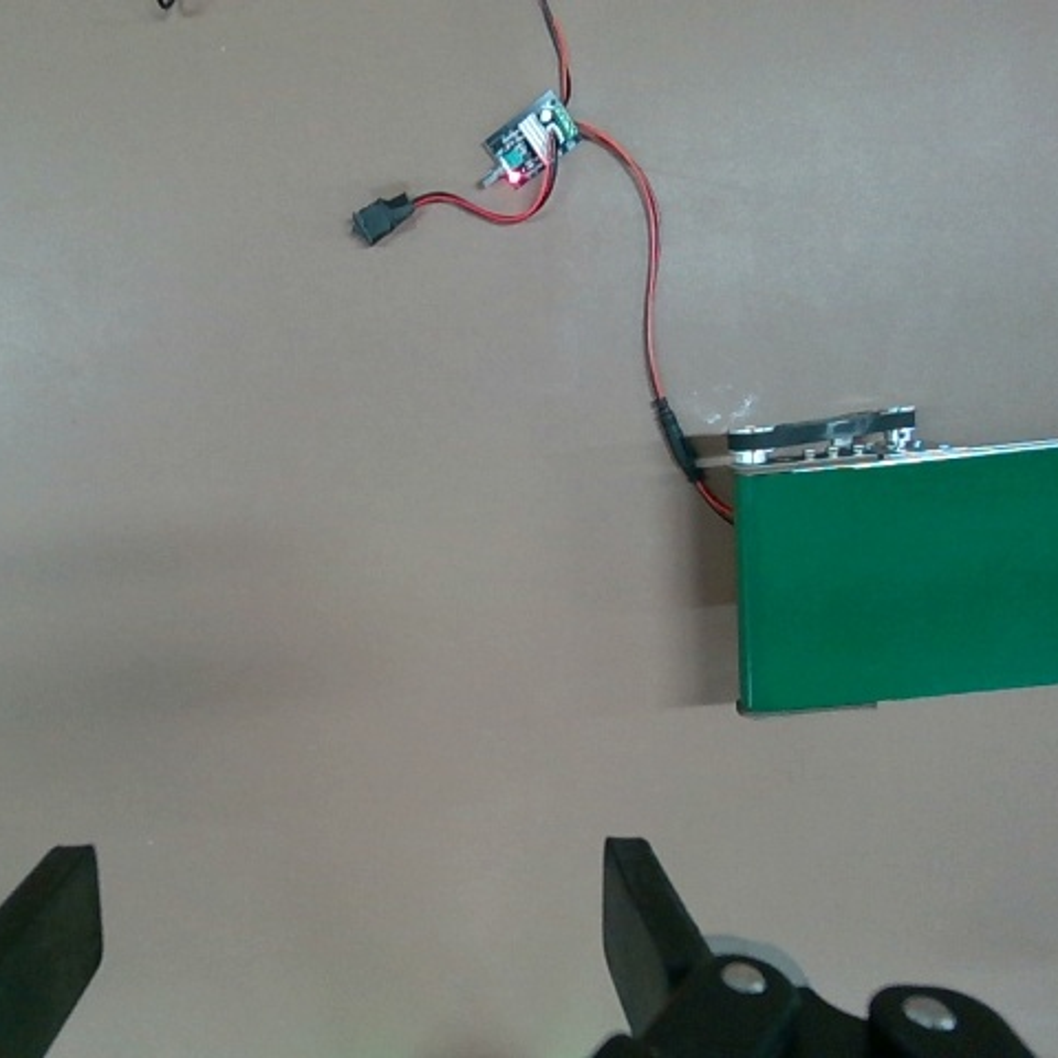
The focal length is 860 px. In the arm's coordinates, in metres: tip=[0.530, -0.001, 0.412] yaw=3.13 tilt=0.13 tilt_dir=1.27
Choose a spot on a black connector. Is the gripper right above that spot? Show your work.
Black connector: pixel (382, 214)
Spot straight below the gripper: (418, 497)
Gap right in the picture ≈ -0.018 m
Gap up in the picture ≈ 0.178 m
Picture right, in the arm's axes = (cos(yaw), sin(yaw)) = (cos(3.13), sin(3.13)) = (-1.000, 0.012)
Picture up, in the arm's axes = (-sin(yaw), cos(yaw)) = (-0.012, -1.000)
Move = gap right × picture right + gap up × picture up = -0.018 × (-1.000, 0.012) + 0.178 × (-0.012, -1.000) = (0.016, -0.178) m
Target = tip + move = (0.530, -0.001) + (0.016, -0.178) = (0.546, -0.179) m
Length of the move = √(0.016² + (-0.178)²) = 0.179 m
Lined up (within 0.02 m)? 0.179 ≥ 0.02, so no
